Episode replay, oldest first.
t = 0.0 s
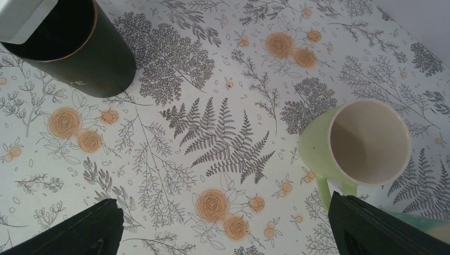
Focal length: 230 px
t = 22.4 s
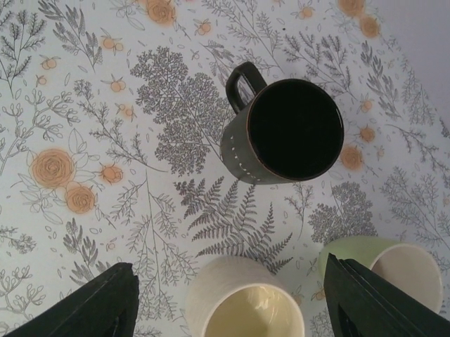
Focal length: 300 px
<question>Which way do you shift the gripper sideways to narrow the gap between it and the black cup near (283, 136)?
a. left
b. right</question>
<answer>b</answer>
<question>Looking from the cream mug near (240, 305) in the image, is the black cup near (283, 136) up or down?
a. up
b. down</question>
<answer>a</answer>
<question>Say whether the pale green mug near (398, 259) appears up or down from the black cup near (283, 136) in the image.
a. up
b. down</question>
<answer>b</answer>
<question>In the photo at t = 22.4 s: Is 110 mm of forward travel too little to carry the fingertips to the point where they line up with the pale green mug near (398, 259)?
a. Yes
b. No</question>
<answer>a</answer>
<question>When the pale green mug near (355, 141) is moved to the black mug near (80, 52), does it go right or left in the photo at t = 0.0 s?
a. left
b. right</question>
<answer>a</answer>
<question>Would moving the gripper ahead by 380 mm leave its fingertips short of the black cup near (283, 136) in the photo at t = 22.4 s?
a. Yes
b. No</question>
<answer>b</answer>
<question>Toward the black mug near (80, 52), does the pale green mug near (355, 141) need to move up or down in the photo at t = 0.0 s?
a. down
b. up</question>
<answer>b</answer>
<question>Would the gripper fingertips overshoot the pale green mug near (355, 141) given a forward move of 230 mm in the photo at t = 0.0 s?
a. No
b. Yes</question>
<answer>b</answer>
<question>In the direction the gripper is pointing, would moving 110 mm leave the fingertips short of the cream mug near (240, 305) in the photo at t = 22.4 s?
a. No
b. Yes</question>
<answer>b</answer>
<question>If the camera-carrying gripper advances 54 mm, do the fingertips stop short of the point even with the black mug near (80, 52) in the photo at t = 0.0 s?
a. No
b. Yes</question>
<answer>b</answer>
